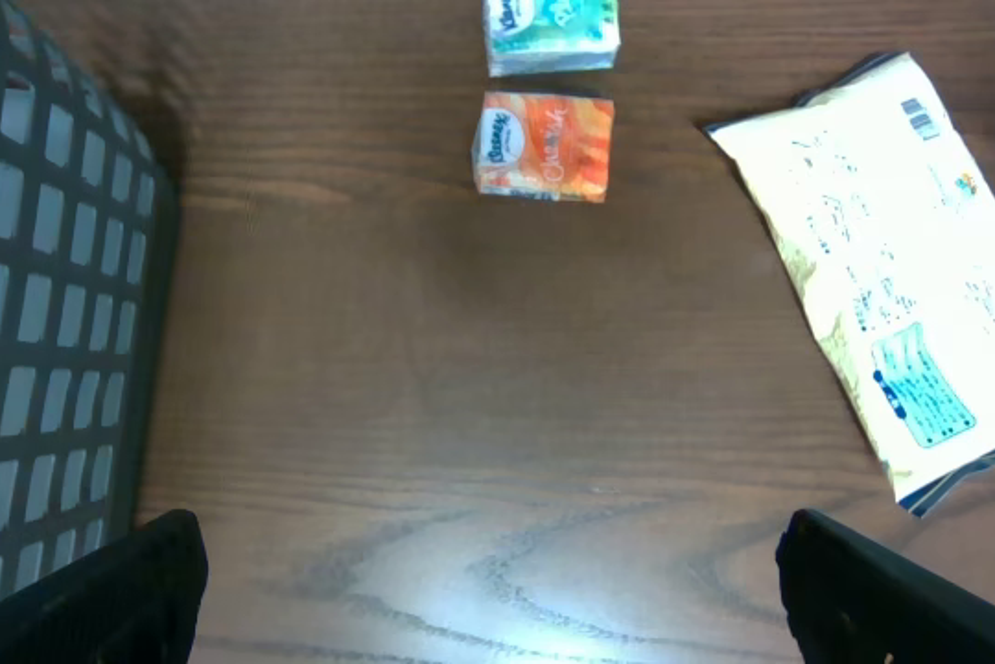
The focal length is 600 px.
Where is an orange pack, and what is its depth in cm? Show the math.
Position in the image: (544, 131)
Edge pixels: (476, 141), (608, 152)
Apparent size = √((608 − 476)² + (152 − 141)²) = 132 px
True size ≈ 7.2 cm
Distance from the camera = focal length × true size ÷ apparent size = 600 × 7.2 ÷ 132 = 32.7 cm
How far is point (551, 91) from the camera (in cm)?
35.8
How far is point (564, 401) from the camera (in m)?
0.337
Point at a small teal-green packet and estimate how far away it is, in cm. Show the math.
Position in the image: (548, 35)
Edge pixels: (487, 38), (620, 38)
Apparent size = 620 − 487 = 133 px
True size ≈ 7.4 cm
Distance from the camera = focal length × true size ÷ apparent size = 600 × 7.4 ÷ 133 = 33.4 cm
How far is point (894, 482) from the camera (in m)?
0.319
